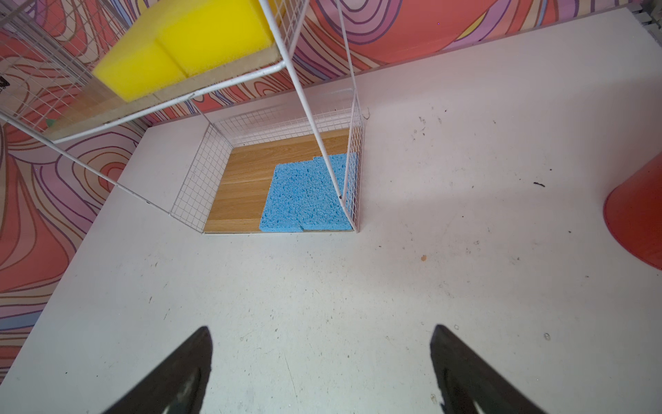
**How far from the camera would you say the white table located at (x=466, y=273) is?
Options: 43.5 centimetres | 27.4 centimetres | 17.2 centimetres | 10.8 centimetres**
27.4 centimetres

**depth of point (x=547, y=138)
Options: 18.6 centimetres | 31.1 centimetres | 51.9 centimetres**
31.1 centimetres

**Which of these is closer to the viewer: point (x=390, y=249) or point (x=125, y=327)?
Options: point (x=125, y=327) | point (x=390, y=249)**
point (x=390, y=249)

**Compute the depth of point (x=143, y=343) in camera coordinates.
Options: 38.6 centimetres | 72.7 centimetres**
38.6 centimetres

